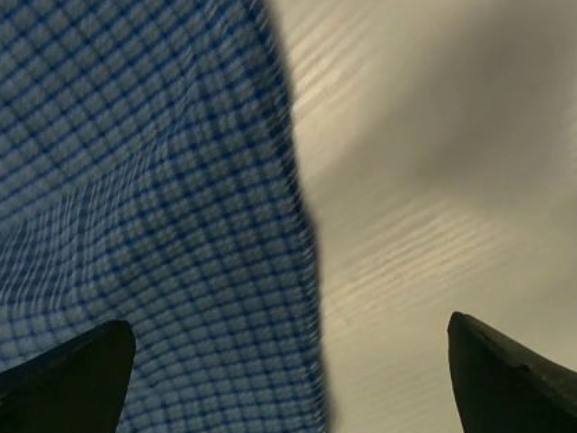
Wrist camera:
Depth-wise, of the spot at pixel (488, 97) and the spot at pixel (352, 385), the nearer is the spot at pixel (488, 97).
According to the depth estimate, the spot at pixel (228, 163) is twenty centimetres from the camera.
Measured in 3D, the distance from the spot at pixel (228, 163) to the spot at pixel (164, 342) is nine centimetres.
